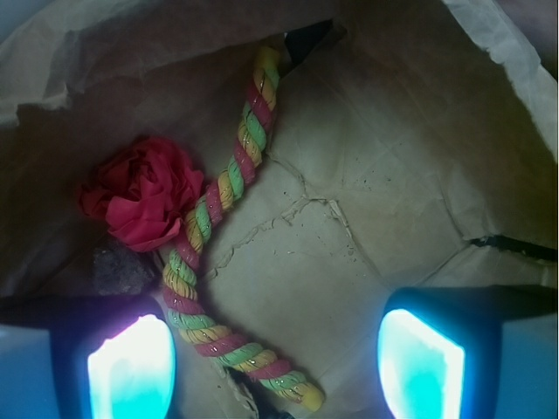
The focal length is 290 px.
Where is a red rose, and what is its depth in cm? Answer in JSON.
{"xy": [140, 191], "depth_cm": 13.2}
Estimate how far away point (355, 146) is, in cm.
17.0
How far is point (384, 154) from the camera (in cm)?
16.8
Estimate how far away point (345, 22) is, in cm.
11.9
